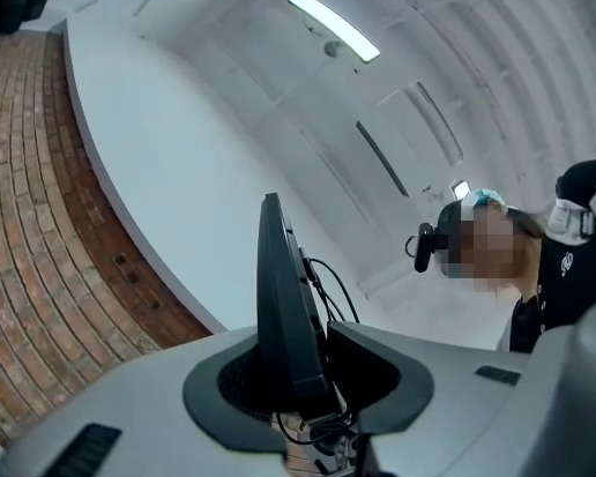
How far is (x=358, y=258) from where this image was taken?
207.6cm

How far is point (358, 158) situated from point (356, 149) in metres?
0.10

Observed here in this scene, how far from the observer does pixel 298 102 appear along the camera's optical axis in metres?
1.63

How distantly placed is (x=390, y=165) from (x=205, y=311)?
1.68 m

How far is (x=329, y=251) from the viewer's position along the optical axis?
1.74m

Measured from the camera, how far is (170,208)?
1.876 feet

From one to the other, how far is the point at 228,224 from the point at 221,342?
0.74 metres

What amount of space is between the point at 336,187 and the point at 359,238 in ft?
2.17

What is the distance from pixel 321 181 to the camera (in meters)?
1.88

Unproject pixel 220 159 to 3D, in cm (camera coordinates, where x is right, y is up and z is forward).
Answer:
(-49.7, 49.8, 100.6)

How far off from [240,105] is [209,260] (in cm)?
200.5

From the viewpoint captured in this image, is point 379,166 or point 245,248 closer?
point 245,248

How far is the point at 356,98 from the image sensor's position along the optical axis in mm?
1495

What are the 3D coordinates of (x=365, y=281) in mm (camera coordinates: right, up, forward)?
(767, -488, 1869)

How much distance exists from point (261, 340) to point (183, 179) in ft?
2.73

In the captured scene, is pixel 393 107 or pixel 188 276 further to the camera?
pixel 393 107

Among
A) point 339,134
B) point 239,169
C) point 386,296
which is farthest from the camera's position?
point 386,296

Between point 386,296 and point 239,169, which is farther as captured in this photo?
point 386,296

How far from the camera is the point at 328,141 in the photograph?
173.8cm

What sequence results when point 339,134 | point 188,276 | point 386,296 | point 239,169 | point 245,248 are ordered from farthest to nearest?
1. point 386,296
2. point 339,134
3. point 239,169
4. point 245,248
5. point 188,276

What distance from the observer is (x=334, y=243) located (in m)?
2.02

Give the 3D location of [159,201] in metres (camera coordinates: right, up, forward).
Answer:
(-0.519, 0.139, 0.554)

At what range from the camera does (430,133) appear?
3.839 feet
